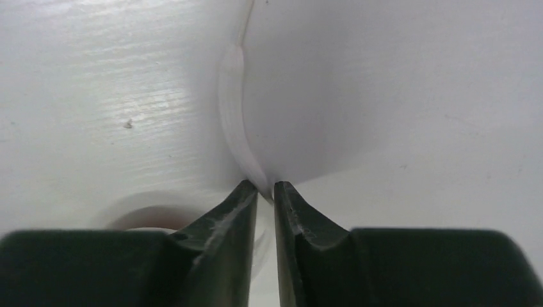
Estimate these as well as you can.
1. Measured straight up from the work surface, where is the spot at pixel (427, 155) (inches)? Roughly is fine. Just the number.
0
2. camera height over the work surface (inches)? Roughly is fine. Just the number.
5
